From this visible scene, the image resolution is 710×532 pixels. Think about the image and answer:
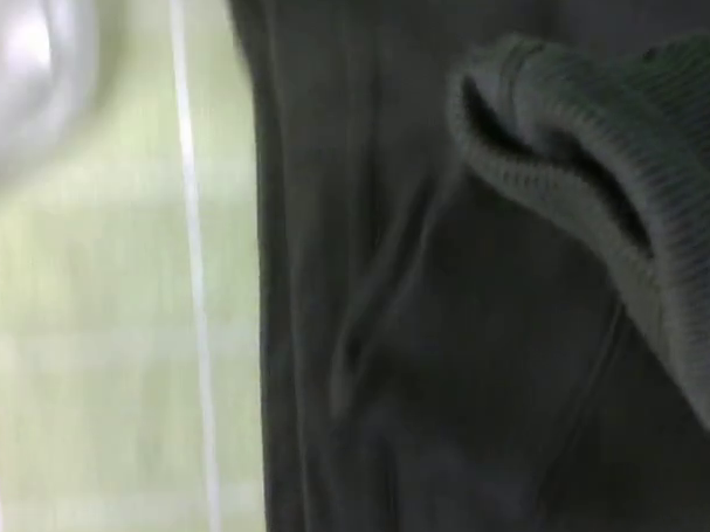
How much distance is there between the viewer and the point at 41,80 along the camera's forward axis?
0.732ft

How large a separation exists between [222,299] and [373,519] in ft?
0.202

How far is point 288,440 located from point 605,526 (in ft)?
0.255

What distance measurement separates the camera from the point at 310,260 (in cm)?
23.9

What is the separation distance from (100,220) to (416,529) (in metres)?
0.101

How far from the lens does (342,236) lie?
0.783 feet

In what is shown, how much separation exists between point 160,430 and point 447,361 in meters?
0.068

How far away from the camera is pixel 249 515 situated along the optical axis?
9.85 inches

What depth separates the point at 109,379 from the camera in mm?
243

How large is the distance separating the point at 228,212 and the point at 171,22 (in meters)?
0.043

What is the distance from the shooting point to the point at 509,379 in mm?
245

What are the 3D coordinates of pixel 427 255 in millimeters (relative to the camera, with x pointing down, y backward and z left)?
(-2, -240, -17)

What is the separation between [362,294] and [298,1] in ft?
0.217

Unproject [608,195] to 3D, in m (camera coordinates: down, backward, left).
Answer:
(-0.008, -0.122, -0.030)

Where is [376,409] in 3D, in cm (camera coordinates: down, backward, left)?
(3.3, -24.2, -0.5)

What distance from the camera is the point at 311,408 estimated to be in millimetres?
240

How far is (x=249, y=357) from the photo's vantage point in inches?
9.61

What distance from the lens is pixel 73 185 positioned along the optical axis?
237mm
